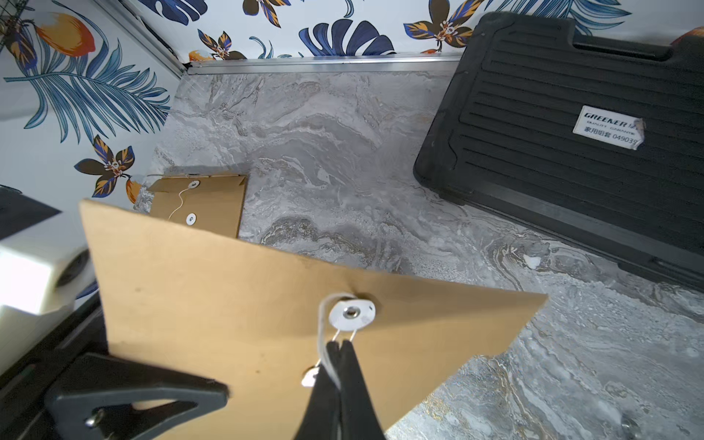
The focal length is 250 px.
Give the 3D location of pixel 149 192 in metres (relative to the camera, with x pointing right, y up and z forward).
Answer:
(-0.455, 0.050, 0.584)

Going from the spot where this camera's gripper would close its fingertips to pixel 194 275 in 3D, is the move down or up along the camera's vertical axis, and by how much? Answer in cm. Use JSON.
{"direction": "up", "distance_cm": 2.6}

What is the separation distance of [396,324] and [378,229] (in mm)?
306

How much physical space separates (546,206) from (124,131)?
0.865 m

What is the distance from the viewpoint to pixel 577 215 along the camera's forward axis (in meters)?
0.300

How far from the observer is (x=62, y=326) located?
5.20 inches

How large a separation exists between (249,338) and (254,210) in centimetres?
39.6

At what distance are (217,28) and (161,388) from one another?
686 mm

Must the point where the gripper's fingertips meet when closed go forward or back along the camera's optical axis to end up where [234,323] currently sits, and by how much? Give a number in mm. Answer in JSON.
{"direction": "forward", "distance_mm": 30}

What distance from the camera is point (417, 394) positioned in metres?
0.163

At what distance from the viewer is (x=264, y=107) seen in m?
0.561

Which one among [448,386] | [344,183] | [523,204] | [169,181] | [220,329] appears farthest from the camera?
[169,181]

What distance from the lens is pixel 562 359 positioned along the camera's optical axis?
1.076ft

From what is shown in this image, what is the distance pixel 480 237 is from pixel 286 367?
353 mm

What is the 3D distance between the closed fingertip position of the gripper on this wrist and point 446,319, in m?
0.063

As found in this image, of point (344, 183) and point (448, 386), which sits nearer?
point (448, 386)

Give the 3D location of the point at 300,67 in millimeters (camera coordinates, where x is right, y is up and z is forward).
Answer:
(-94, 317, 567)

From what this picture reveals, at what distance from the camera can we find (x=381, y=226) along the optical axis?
16.91 inches

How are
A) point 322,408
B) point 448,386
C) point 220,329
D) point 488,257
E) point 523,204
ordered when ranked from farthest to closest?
point 488,257
point 448,386
point 523,204
point 220,329
point 322,408

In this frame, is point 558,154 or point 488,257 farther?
point 488,257

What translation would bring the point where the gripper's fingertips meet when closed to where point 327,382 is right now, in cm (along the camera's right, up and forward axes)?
(-0.5, 0.5, -2.3)

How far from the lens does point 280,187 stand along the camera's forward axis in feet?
1.636

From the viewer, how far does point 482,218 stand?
0.394 meters

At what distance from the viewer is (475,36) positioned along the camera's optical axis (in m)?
0.392

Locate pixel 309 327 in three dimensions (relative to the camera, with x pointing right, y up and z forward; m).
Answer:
(-0.017, -0.056, 0.131)

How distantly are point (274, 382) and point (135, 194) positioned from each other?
0.710m

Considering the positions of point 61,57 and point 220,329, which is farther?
point 61,57
